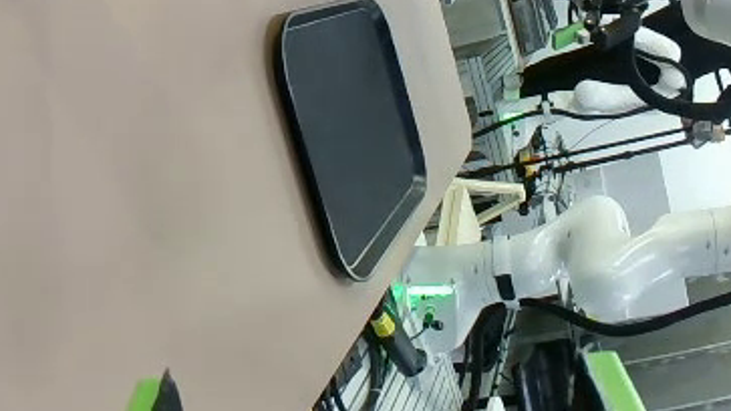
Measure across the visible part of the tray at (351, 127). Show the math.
True span ≈ 27.9 cm
Edge pixels: (320, 8), (385, 252)
Span in pixels = √((385 − 320)² + (252 − 8)²) = 253 px
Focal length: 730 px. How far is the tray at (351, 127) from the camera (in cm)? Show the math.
Distance = focal length × true span ÷ span in pixels = 730 × 27.9 ÷ 253 = 80.5 cm
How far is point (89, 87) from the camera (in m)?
0.40
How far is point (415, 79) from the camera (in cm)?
114.7
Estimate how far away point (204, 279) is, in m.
0.47
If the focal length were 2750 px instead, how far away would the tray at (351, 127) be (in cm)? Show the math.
Distance = focal length × true span ÷ span in pixels = 2750 × 27.9 ÷ 253 = 303.3 cm
